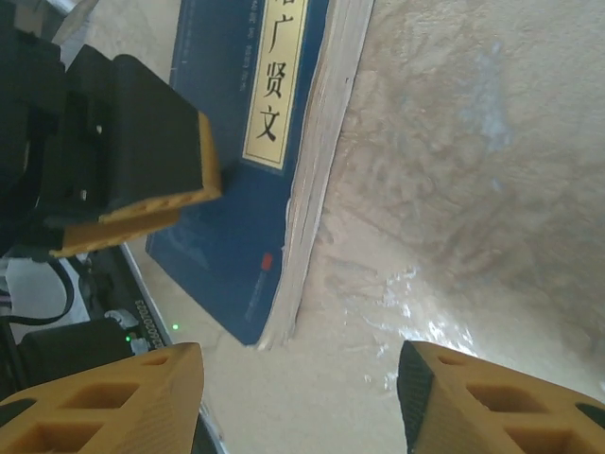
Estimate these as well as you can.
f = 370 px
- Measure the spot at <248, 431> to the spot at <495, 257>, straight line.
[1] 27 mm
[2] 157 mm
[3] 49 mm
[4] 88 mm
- [2] 157 mm
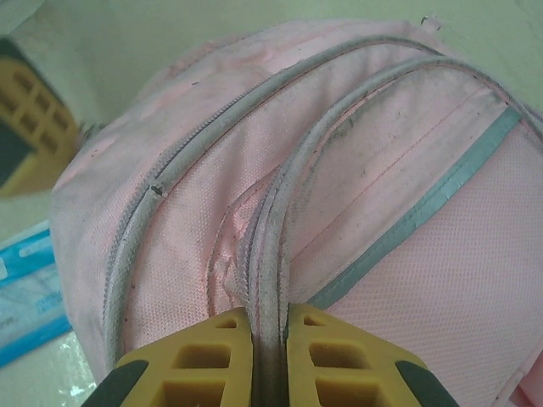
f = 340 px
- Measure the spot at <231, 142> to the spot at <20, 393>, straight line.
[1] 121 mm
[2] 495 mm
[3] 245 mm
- [3] 245 mm
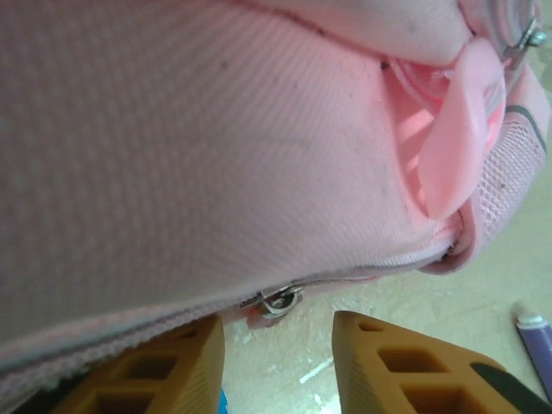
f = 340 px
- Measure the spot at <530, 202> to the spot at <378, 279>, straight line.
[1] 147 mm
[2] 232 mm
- [1] 147 mm
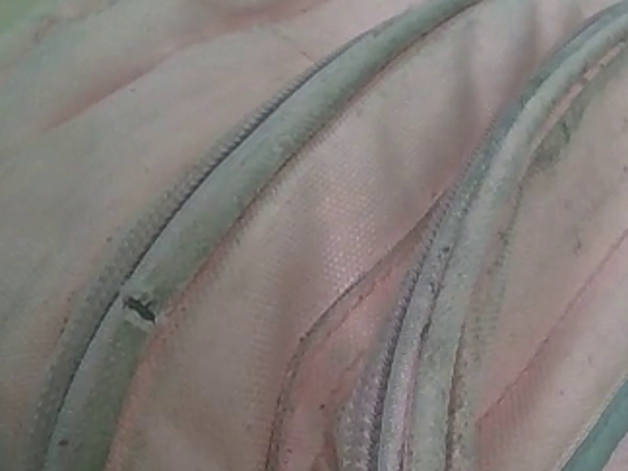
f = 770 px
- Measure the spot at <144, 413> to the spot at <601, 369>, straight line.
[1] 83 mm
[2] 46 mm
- [1] 83 mm
